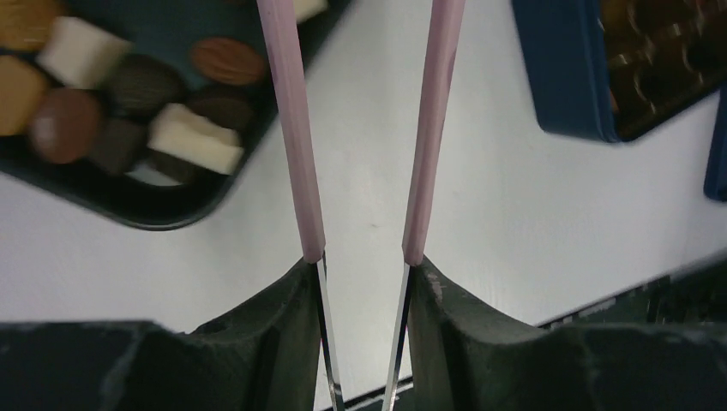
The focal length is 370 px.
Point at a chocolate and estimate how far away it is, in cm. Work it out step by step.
Location: (67, 122)
Edges: (48, 161), (83, 90)
Size in pixels = √((83 − 48)² + (161 − 90)²) = 79 px
Physical size ≈ 3.7 cm
Distance = focal length × physical size ÷ size in pixels = 370 × 3.7 ÷ 79 = 17.3 cm
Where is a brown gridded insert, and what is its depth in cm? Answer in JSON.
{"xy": [664, 34], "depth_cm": 22.9}
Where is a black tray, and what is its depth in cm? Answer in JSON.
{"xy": [162, 26], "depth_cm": 17.9}
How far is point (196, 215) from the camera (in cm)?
19.0
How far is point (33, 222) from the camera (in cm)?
18.7
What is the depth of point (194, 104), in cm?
17.6
